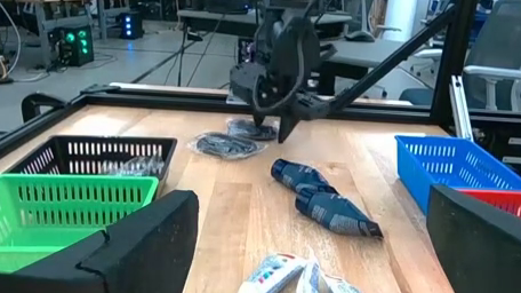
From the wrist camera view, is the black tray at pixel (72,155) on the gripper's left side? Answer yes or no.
yes
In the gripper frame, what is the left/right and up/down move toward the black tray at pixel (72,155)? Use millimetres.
264 to the left; 126 down
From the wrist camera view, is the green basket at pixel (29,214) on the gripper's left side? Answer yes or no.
yes
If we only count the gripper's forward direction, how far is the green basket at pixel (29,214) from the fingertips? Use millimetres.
208
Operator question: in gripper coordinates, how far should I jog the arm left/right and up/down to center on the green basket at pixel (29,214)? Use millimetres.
250 to the left; 140 down
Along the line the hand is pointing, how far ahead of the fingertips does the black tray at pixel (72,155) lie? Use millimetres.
320
